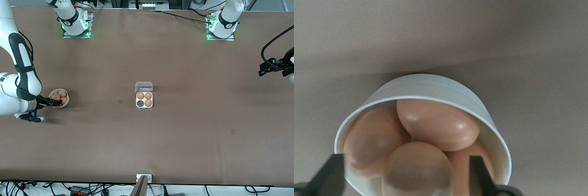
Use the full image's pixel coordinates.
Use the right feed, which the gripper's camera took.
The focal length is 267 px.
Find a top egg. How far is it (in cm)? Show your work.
Pixel: (417, 179)
Edge pixels: (383, 177), (452, 183)
Apparent span = sqrt((452 - 383)^2 + (183 - 177)^2) = 69 px
Real span ≈ 4.1 cm
Depth = focal length * real span / apparent span = 267 * 4.1 / 69 = 15.9 cm
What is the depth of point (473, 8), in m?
0.168
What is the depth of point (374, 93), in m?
0.191
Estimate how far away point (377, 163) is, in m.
0.177
